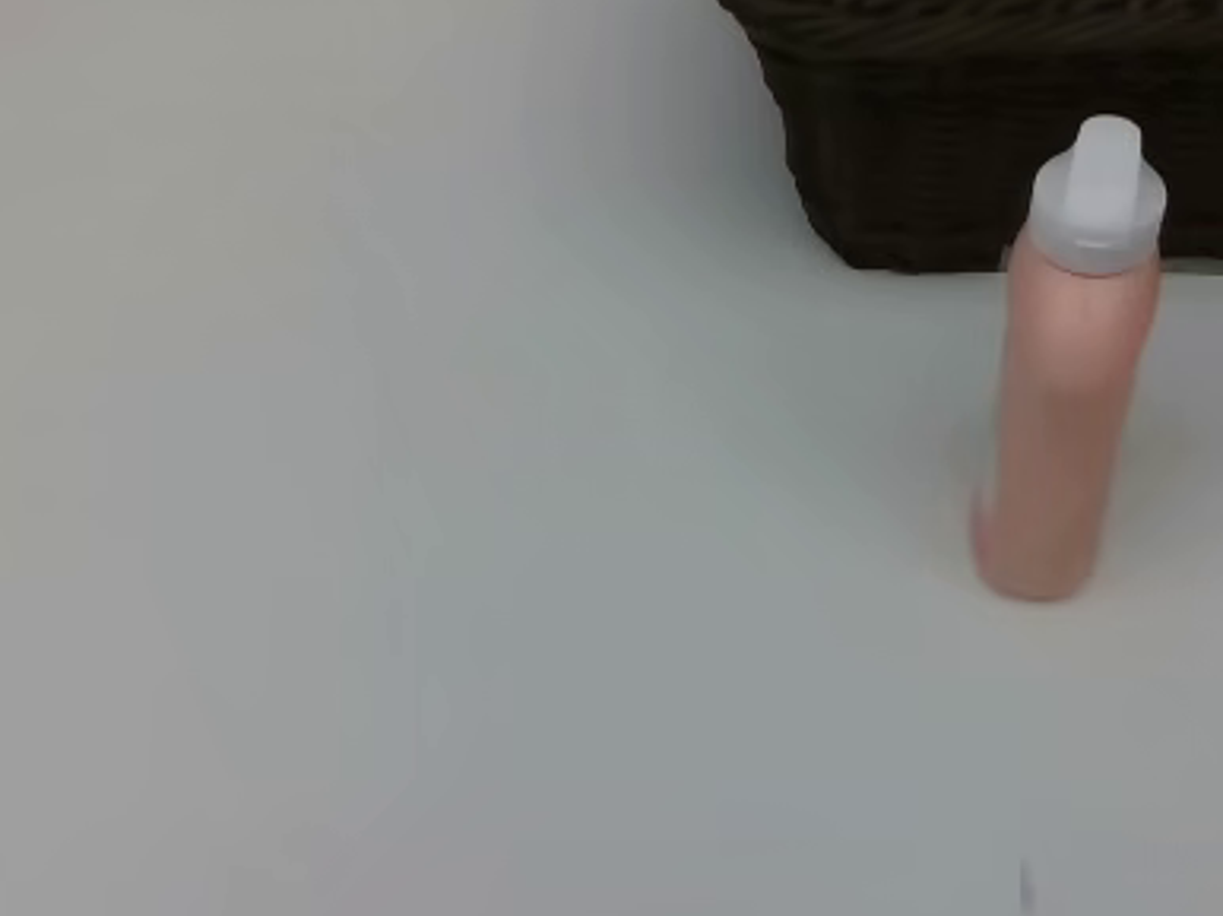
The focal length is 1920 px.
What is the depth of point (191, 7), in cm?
62.4
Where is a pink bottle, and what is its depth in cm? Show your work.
Location: (1085, 255)
Endpoints: (1006, 349), (1134, 367)
Size in the image = √((1134 - 1006)² + (367 - 349)²) = 129 px
True size ≈ 2.7 cm
Distance = focal length · true size / size in the image = 1920 · 2.7 / 129 = 40.2 cm
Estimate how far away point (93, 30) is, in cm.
61.6
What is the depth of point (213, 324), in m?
0.530
